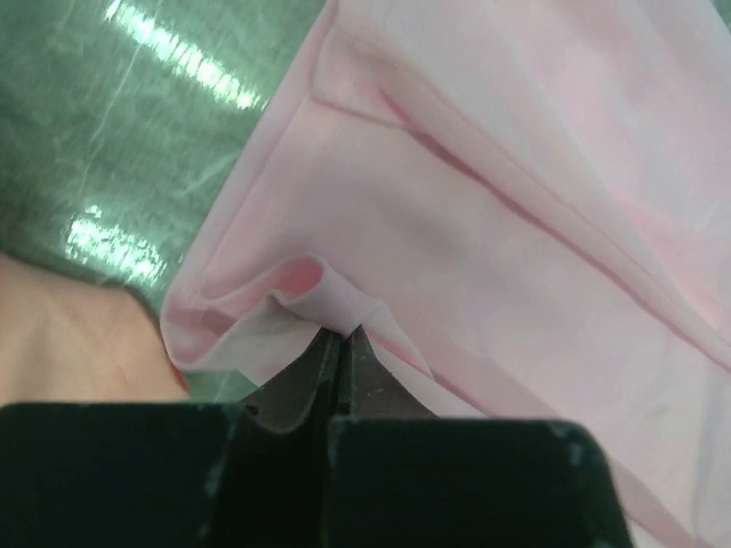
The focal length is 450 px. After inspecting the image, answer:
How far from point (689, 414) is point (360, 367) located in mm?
297

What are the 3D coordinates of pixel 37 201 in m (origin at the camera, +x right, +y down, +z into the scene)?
(-0.118, -0.027, 0.160)

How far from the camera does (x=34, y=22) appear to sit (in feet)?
0.48

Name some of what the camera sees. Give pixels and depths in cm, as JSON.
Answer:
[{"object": "pink t-shirt", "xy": [480, 216], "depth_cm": 20.9}]

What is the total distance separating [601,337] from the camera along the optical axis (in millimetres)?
251

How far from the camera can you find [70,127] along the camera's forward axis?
156mm

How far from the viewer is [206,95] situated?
165mm

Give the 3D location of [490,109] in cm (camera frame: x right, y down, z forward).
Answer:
(5.5, -7.2, 19.2)

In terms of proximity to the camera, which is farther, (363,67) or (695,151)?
(695,151)

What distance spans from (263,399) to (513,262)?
0.17 m

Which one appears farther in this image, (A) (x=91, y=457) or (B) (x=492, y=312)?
(B) (x=492, y=312)

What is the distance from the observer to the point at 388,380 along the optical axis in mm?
92

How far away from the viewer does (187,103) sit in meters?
0.16

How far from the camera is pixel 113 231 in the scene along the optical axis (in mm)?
169

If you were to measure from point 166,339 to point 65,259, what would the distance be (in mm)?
48

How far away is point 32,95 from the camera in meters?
0.15

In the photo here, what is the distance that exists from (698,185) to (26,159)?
311 mm

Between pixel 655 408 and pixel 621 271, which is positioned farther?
pixel 655 408
